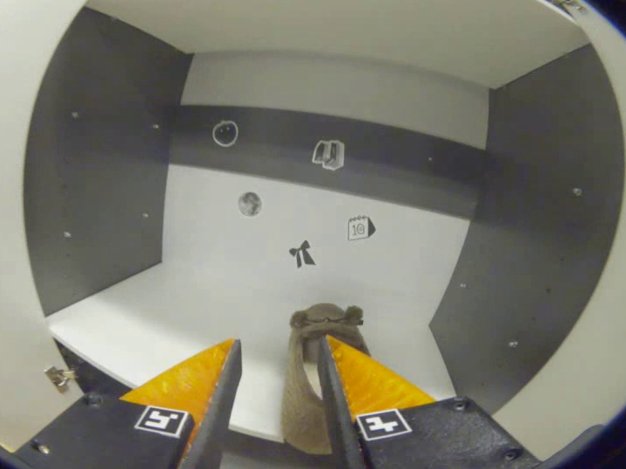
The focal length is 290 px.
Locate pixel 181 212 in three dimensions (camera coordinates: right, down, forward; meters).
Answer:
(-0.226, -0.043, 0.443)

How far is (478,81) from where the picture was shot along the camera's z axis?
11.74 inches

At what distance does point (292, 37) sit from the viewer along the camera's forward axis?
0.956 feet

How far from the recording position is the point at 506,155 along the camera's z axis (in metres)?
0.28

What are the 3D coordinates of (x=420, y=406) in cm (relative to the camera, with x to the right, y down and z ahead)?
(3.9, 6.6, 7.2)

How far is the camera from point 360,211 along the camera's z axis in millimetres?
400

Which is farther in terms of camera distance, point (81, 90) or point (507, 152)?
point (507, 152)

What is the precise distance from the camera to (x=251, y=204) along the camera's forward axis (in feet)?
1.38

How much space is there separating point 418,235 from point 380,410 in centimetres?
35.0

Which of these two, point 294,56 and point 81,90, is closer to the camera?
point 81,90

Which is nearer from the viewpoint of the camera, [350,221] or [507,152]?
[507,152]

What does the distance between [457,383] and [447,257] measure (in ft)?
0.70

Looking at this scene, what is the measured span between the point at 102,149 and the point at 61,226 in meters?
0.12

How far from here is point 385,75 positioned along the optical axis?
0.34m

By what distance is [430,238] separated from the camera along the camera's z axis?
393mm

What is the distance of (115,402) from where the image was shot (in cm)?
5.8

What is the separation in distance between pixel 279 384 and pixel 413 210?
1.025 ft

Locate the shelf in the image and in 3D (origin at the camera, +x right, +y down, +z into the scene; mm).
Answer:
(158, 322), at (-197, 132, 306)
